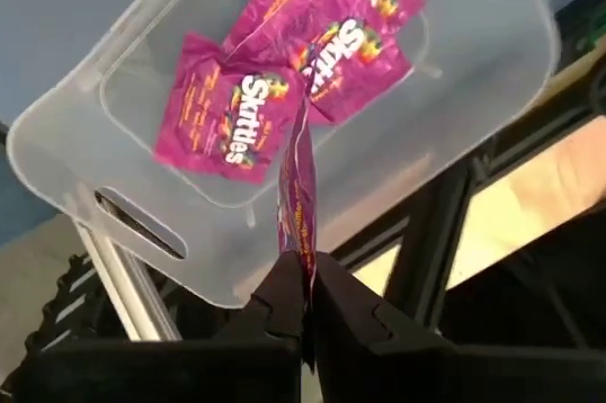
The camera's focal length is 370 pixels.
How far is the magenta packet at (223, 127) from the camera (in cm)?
21.1
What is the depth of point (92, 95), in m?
0.202
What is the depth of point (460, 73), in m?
0.213
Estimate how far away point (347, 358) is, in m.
0.068
